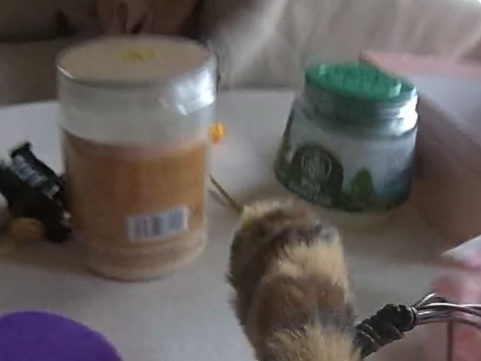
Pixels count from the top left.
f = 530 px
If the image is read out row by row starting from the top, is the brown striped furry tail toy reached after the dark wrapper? yes
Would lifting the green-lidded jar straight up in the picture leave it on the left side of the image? no
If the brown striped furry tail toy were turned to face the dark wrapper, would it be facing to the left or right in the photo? left
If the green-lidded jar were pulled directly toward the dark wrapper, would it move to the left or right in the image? left
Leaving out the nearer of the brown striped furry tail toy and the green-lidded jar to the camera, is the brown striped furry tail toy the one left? no
